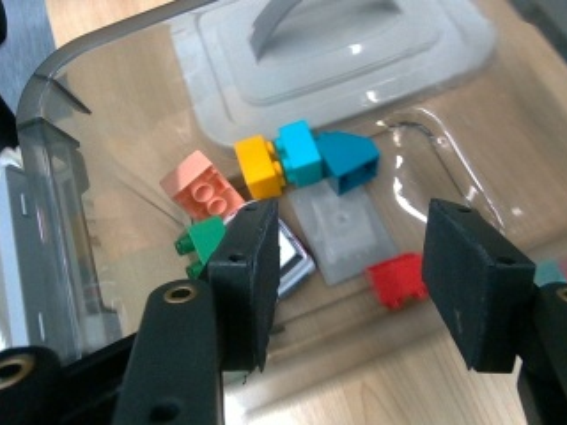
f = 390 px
(1) Tell me how far into the scene the bin wall at (62, 204) sits, measured from the camera. Measure in m. Return JSON.
Solution: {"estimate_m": 0.159}
(2) What's the depth of the green brick at (201, 241) in this frame? Measure in m. Return JSON.
Solution: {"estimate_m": 0.211}
(3) Of the spot at (355, 305) and the spot at (424, 25), which one is farther from the camera? Return JSON.
Solution: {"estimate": "spot at (424, 25)"}
(4) camera to the spot at (424, 404) distance pls
Measure in m. Return JSON.
Solution: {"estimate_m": 0.217}
